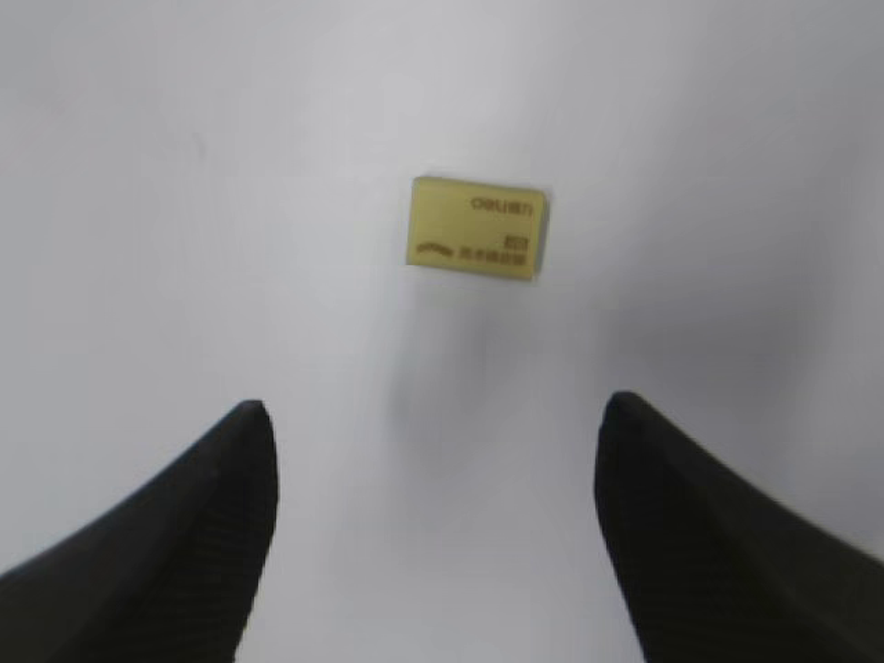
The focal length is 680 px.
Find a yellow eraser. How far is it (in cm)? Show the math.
Position in the image: (471, 227)
Endpoints: (410, 218), (539, 236)
Size in the image = √((539 − 410)² + (236 − 218)²) = 130 px
Actual size ≈ 3.1 cm
Distance = focal length × actual size ÷ size in the image = 680 × 3.1 ÷ 130 = 16.2 cm
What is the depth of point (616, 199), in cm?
16.6
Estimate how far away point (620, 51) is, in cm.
15.8
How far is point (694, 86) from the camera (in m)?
0.158
